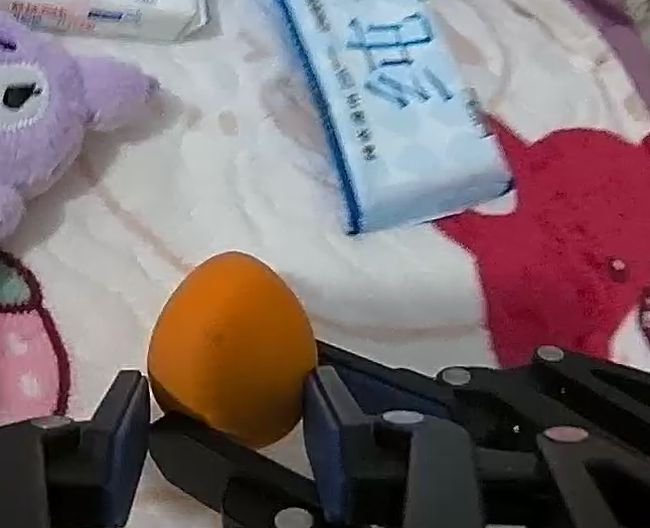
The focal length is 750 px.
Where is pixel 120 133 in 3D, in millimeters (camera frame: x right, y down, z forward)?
(-71, -45, 251)

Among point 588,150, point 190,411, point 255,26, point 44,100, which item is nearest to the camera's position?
point 190,411

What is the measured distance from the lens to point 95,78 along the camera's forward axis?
22.5cm

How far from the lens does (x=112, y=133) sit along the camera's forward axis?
250 mm

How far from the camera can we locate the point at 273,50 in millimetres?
299

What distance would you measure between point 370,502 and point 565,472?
0.033 meters

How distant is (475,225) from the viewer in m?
0.307

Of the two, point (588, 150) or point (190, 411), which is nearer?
point (190, 411)

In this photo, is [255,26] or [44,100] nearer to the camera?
[44,100]

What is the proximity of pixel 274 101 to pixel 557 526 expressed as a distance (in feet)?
0.764

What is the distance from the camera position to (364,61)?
11.64 inches

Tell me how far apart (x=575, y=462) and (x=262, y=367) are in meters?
0.088

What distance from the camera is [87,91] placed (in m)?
0.222

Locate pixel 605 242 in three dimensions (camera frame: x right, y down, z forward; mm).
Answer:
(131, -8, 334)

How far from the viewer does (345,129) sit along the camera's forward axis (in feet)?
0.928

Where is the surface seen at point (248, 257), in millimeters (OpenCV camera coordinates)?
(-18, -1, 174)

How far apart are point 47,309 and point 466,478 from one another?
16.3cm

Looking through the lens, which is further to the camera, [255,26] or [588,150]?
[588,150]

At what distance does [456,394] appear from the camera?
0.172 meters

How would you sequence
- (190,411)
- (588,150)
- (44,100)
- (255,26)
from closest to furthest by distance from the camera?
(190,411) → (44,100) → (255,26) → (588,150)

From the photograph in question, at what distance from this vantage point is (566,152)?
353 millimetres

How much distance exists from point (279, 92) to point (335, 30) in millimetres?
35

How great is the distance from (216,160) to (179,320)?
11.5 centimetres
